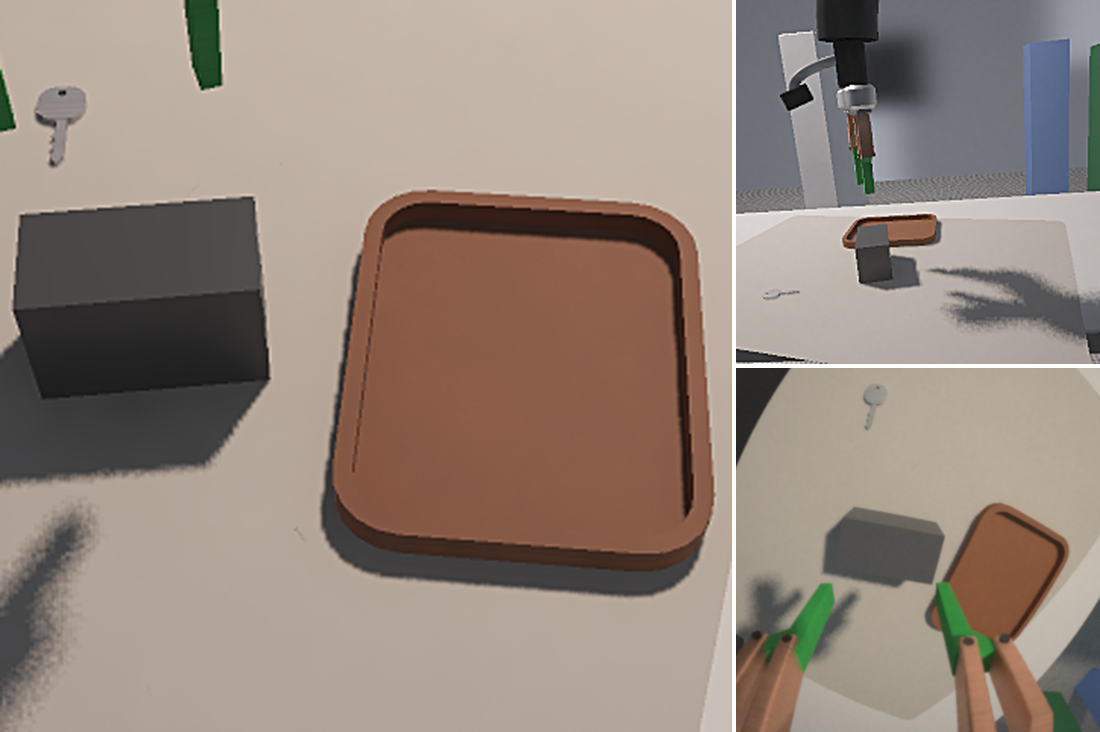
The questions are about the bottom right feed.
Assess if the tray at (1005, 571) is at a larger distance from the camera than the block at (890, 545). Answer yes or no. yes
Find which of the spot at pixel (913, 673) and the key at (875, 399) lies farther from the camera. That would be the spot at pixel (913, 673).
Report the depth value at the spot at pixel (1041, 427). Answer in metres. Estimated at 0.224 m.
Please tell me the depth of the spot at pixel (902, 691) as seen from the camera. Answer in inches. Close to 13.5 in.
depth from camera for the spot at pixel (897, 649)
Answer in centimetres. Somewhere near 30.9 cm.
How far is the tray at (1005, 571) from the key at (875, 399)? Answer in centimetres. That's roughly 23.7 cm.
